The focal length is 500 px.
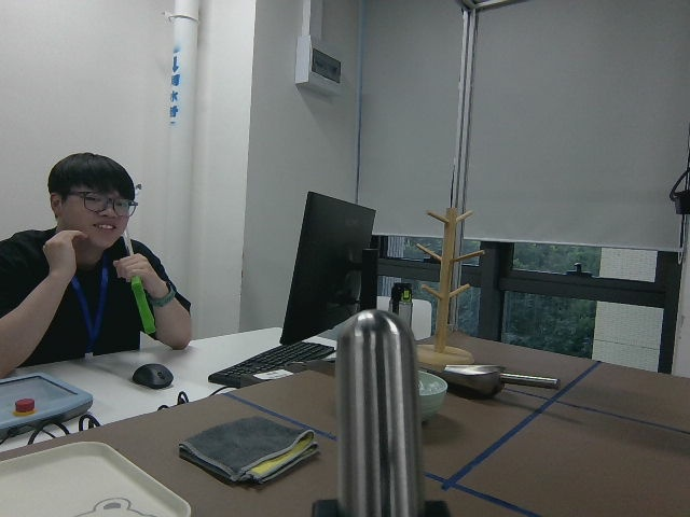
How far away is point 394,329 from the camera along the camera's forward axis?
153 mm

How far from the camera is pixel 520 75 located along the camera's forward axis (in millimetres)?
2543

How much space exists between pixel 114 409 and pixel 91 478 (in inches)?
19.81

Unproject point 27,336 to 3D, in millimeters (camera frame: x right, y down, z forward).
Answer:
(-677, 160, 1064)

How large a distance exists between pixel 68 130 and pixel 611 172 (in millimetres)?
2580

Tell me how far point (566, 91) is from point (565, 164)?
1.160ft

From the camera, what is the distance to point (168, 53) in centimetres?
281.2

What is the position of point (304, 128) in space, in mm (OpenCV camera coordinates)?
(-225, -730, 2754)

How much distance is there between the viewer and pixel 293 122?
2.684 meters

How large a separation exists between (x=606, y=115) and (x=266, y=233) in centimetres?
171.7

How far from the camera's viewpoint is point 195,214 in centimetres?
264.2

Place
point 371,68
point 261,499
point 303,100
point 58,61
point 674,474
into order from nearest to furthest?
point 261,499 < point 674,474 < point 58,61 < point 303,100 < point 371,68

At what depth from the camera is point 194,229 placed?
264.4cm

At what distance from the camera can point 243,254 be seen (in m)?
2.451

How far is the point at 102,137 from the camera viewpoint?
2.556 meters

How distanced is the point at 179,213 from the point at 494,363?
194.7cm

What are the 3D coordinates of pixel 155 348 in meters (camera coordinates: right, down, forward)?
(-0.549, 0.252, 1.452)

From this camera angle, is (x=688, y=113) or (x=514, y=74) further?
(x=514, y=74)

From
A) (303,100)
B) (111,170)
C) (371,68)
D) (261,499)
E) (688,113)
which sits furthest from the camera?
(371,68)

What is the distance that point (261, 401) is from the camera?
0.776m

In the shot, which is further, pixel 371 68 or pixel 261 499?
pixel 371 68

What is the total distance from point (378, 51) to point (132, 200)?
2.302 metres
